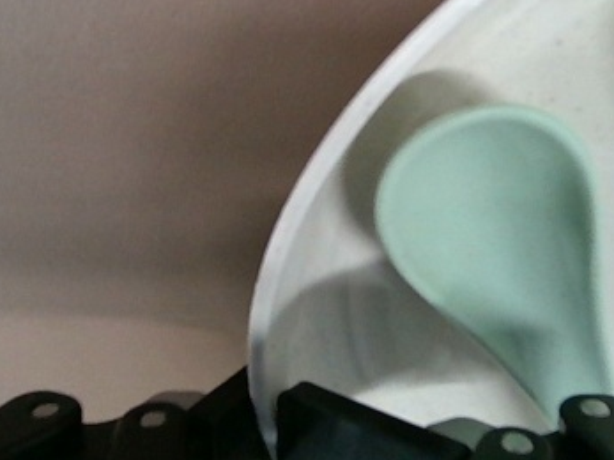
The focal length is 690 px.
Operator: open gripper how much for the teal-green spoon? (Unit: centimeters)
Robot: Around 3.9 cm
